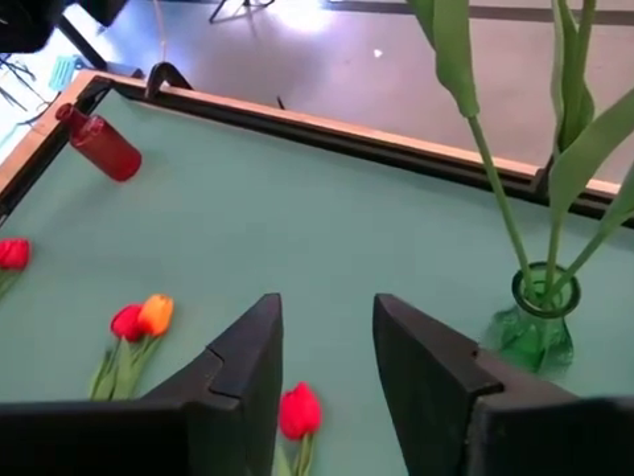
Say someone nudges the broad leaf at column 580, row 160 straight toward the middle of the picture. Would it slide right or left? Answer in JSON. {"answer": "left"}
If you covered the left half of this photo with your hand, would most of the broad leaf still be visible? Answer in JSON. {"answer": "yes"}
